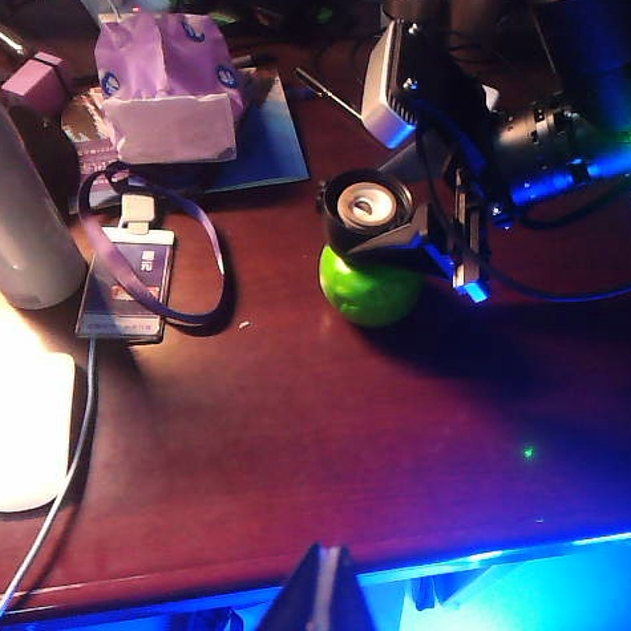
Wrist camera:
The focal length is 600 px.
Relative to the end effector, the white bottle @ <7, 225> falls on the left.
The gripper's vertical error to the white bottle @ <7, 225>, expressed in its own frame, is 6.1 centimetres down.
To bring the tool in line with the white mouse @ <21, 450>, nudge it left.
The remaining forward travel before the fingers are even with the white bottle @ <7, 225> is 30.6 centimetres.
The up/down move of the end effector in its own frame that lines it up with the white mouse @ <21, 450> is 19.3 centimetres down.
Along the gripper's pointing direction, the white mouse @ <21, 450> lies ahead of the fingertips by 23.9 centimetres.
